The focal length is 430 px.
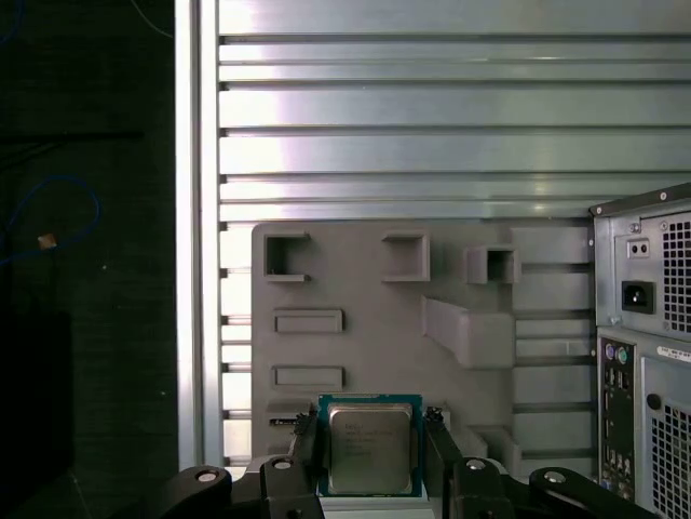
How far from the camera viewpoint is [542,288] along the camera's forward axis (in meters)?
0.364

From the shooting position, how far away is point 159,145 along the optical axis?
1.195 metres

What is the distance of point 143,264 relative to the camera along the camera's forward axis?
3.927 feet

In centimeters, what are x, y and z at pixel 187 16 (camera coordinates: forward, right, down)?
(36.2, -13.6, -21.2)

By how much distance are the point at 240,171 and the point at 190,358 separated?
0.536ft

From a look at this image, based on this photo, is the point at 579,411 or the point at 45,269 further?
the point at 45,269

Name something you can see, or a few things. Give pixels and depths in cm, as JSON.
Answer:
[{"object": "grey fixture block", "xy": [455, 315], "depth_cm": 23.3}, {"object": "cpu", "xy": [371, 448], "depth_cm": 14.9}]

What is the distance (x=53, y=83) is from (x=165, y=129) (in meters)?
0.344

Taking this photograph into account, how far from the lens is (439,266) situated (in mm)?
357

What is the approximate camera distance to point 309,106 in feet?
1.193

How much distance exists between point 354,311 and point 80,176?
3.833 ft

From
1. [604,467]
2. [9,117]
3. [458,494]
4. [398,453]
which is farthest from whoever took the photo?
[9,117]

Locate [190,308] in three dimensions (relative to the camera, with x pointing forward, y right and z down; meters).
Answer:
(0.359, -0.131, 0.037)

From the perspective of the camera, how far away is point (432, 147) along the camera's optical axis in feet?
1.196

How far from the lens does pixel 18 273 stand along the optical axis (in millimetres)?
1188

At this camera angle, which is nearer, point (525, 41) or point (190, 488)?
point (190, 488)

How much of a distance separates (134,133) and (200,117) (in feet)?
3.223

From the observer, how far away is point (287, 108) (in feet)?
1.192
